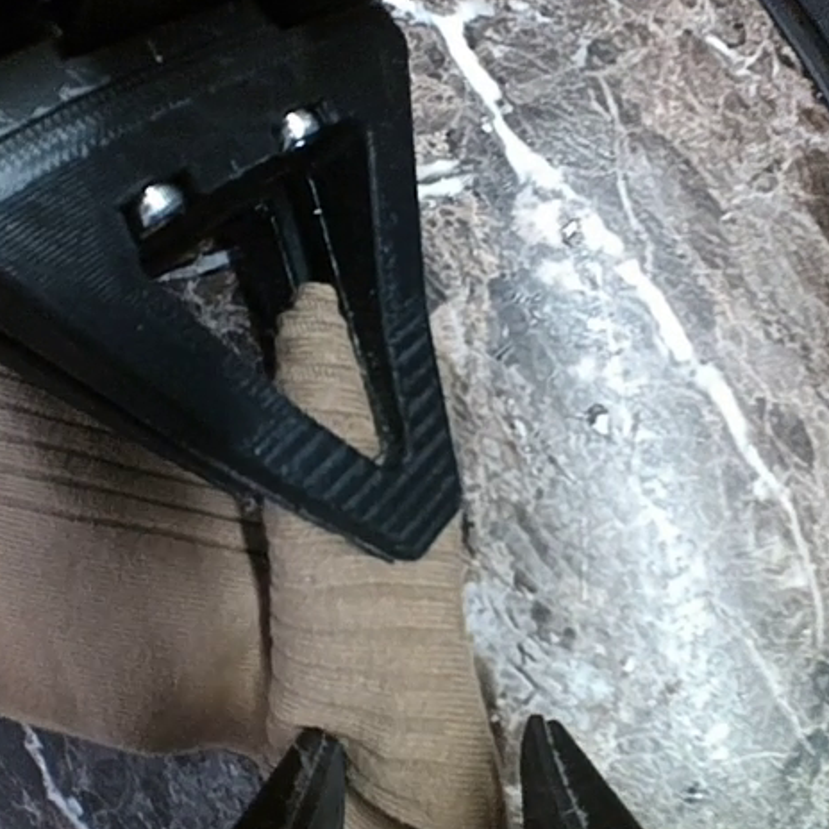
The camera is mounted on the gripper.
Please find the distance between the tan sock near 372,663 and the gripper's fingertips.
1.9 centimeters
